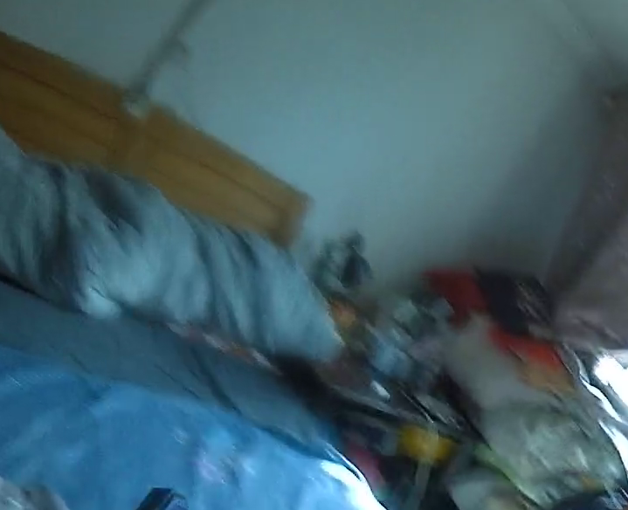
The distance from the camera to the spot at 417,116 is 91.6 in.
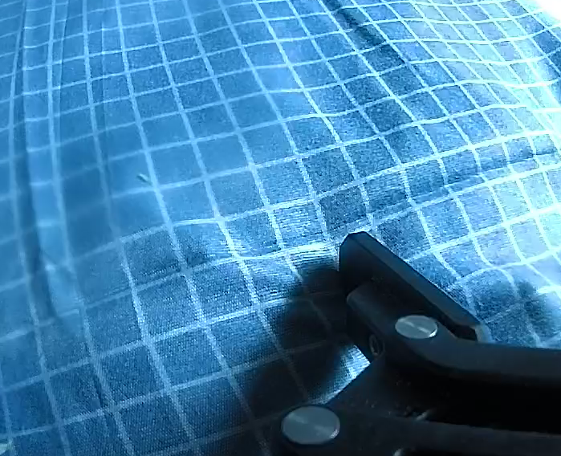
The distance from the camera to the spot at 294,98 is 5.2 in.
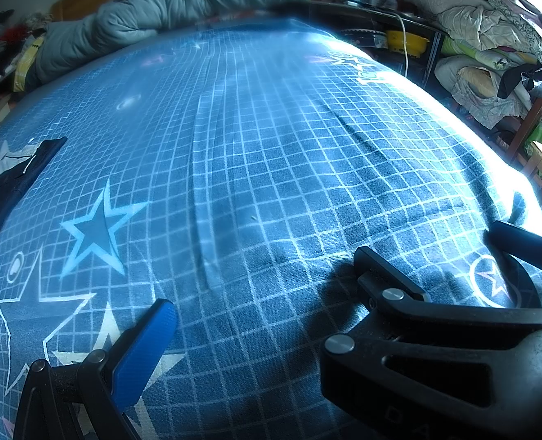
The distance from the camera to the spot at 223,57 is 12.8 in.
